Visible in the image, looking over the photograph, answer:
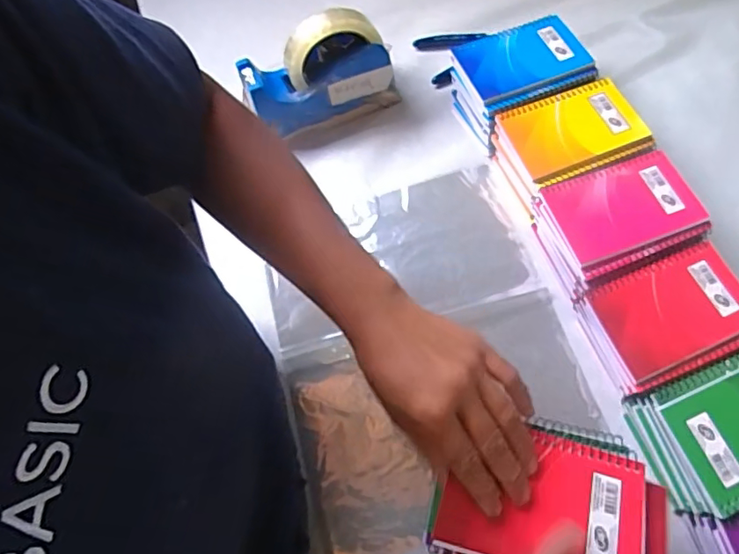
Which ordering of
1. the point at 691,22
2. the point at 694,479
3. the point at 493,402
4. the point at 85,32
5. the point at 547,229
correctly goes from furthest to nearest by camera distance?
the point at 691,22 → the point at 547,229 → the point at 694,479 → the point at 493,402 → the point at 85,32

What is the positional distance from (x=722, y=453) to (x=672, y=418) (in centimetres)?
4.0

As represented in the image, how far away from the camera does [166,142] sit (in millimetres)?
323

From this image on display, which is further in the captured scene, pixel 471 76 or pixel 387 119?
pixel 387 119

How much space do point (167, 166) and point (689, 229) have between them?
41.8cm

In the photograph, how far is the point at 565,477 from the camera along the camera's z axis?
13.63 inches

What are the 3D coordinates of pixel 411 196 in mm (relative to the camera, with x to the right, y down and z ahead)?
(46, -86, 557)

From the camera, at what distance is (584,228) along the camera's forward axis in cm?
45.3

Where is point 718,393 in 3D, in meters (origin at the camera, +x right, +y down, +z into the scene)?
(0.272, 0.091, 0.390)

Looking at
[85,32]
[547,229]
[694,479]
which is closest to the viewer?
[85,32]

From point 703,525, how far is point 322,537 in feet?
0.956

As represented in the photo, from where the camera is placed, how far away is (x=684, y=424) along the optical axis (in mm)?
387

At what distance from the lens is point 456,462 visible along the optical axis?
1.069ft

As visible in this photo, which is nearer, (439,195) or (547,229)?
(547,229)

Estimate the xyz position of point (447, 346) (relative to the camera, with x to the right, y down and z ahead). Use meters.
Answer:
(0.050, 0.043, 0.333)

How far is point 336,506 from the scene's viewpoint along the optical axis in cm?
45.6

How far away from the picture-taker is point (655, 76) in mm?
570

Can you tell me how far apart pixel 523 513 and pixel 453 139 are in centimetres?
38.6

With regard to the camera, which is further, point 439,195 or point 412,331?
point 439,195

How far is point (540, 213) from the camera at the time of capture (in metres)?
0.473

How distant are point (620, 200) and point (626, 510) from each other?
259 millimetres

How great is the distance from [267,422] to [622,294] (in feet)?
0.990

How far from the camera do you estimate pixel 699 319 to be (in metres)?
0.422
